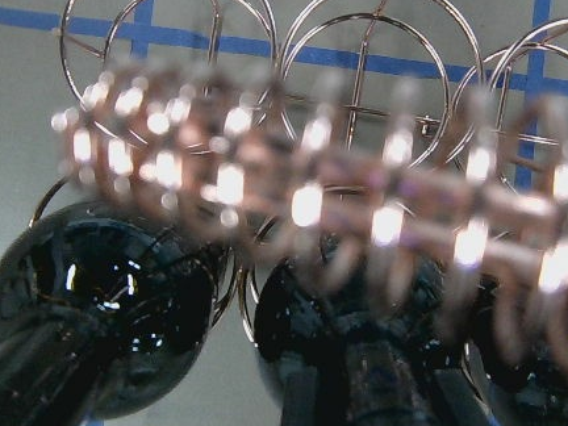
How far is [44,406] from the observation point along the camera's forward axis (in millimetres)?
140

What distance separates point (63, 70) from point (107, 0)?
0.156 ft

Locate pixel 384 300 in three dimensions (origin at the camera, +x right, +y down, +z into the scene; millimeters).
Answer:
(31, 27, 188)

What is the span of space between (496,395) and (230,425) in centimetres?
19.4

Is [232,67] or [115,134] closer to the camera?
[115,134]

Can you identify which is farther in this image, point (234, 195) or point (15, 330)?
point (234, 195)

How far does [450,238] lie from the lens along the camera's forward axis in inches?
7.71

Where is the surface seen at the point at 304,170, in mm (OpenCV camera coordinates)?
(7, -15, 206)

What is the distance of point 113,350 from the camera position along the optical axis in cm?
17.8

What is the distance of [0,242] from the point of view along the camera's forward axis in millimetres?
366

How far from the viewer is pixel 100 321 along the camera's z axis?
177 mm

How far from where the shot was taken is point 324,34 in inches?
13.89

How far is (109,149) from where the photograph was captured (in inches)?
7.20

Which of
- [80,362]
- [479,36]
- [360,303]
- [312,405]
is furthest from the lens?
[479,36]

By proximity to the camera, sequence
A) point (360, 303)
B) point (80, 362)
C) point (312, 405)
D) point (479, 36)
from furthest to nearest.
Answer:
1. point (479, 36)
2. point (360, 303)
3. point (80, 362)
4. point (312, 405)

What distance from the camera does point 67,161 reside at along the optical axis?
0.351 meters

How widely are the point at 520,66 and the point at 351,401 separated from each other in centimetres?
28.3

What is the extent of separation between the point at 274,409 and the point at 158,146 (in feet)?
0.822

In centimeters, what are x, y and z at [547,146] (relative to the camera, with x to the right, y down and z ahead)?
(15.9, -4.0, 35.4)

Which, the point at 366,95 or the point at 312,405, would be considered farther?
the point at 366,95

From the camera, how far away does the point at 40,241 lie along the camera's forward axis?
194 mm

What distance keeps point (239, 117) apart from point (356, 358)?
6.9cm

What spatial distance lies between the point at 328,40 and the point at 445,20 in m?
0.071
